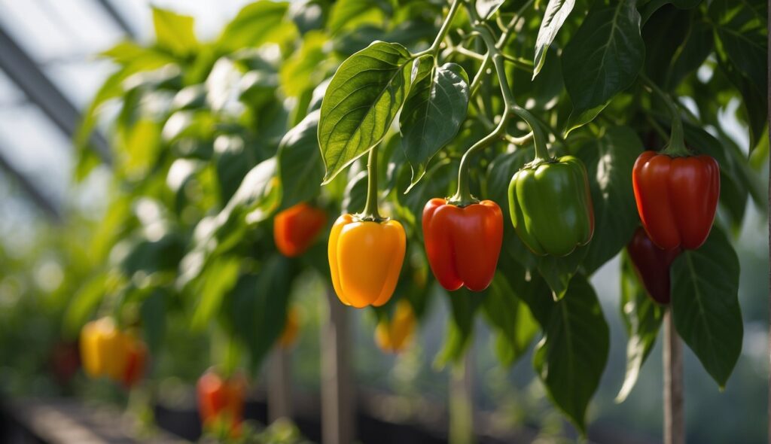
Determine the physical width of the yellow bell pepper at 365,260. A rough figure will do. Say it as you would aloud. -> Eight centimetres
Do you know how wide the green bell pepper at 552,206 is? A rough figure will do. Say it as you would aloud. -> Eight centimetres
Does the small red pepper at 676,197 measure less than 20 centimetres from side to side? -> Yes
